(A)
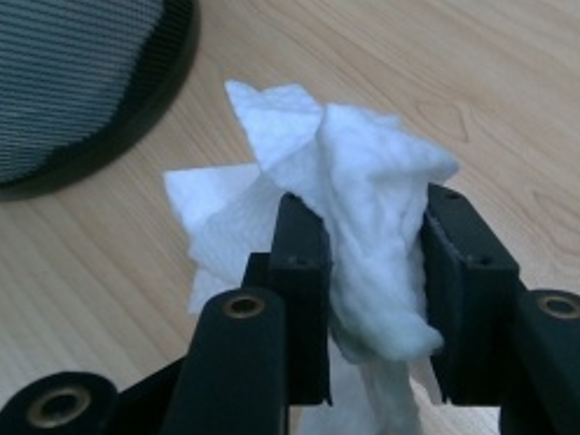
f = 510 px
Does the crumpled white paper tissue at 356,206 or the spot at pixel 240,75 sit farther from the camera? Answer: The spot at pixel 240,75.
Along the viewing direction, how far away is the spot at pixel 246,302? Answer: 7.4cm.
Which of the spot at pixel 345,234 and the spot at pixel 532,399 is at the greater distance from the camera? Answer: The spot at pixel 345,234.
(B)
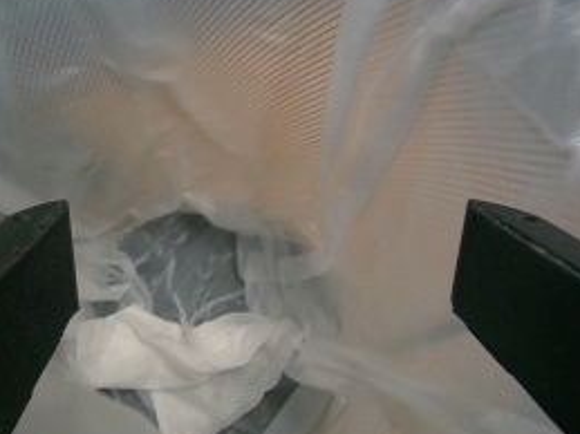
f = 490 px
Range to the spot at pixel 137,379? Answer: 30.1cm.
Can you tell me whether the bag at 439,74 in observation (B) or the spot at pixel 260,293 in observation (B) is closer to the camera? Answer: The bag at 439,74 in observation (B).
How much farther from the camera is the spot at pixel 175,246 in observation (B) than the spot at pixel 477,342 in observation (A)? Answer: 27.7cm.
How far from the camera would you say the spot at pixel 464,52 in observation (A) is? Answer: 24.8cm.
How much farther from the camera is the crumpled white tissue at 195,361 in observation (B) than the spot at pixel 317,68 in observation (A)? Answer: 4.1cm.
